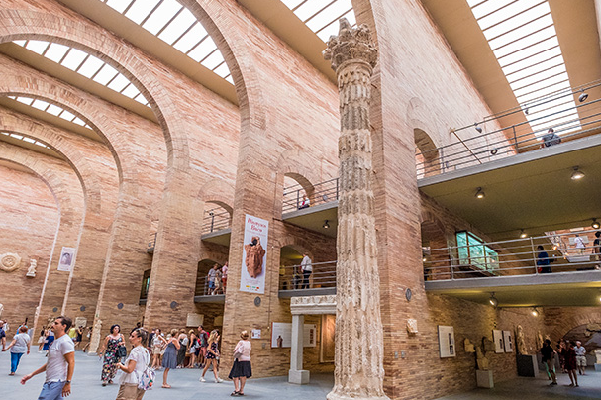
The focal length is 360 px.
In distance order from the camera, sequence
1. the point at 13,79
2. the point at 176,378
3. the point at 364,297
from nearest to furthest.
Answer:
the point at 364,297 → the point at 176,378 → the point at 13,79

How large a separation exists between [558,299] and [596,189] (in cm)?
368

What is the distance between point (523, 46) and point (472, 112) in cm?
356

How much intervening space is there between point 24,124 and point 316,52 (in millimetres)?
16181

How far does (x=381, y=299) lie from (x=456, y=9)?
563 inches

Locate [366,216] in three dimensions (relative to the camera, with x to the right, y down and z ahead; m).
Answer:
(1.43, 0.37, 7.64)

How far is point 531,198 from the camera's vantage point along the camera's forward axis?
11675mm

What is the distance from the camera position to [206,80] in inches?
740

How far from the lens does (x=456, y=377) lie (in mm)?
10466

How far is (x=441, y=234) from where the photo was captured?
12.3 m

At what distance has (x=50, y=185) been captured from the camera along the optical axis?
873 inches

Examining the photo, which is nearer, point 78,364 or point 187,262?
point 78,364

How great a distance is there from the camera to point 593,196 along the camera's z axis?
11421 mm

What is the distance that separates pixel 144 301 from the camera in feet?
58.7

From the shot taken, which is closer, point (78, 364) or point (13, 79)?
point (78, 364)

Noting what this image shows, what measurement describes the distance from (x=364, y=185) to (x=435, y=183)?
3.87 m

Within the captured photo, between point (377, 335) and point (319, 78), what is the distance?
48.7 feet

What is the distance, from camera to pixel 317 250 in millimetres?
15096

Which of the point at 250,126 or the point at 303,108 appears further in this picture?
the point at 303,108

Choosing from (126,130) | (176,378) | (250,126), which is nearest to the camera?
(176,378)

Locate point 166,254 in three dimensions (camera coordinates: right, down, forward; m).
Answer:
(-5.61, 2.33, 14.78)

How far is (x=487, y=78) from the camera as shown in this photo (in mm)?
20118

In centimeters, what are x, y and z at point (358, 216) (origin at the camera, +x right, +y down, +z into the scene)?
(125, 37, 763)
